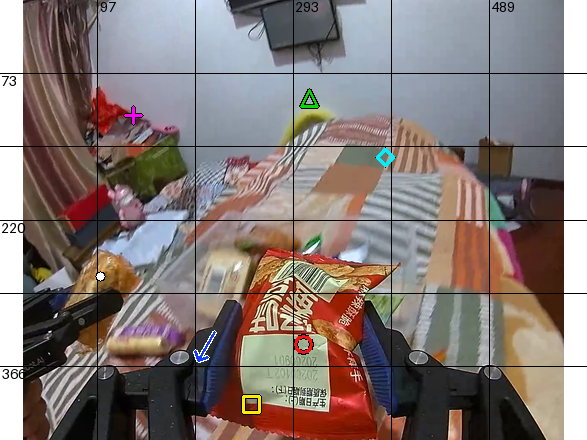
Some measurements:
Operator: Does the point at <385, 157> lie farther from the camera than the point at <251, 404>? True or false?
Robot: True.
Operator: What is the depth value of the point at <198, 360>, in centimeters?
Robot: The z-distance from the camera to the point at <198, 360> is 7.1cm.
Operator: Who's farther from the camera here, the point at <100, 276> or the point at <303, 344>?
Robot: Comparing the point at <100, 276> with the point at <303, 344>, the object at greater depth is the point at <100, 276>.
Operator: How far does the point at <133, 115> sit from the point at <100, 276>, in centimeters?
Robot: The point at <100, 276> and the point at <133, 115> sit about 206.6cm from each other.
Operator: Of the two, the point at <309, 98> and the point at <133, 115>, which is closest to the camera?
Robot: Comparing the point at <309, 98> and the point at <133, 115>, the smaller distance from the camera belongs to the point at <309, 98>.
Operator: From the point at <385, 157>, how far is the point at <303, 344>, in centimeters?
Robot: The point at <385, 157> and the point at <303, 344> are 53.2cm apart.
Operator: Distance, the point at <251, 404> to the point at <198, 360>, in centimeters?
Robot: The segment joining the point at <251, 404> and the point at <198, 360> has a length of 2.8cm.
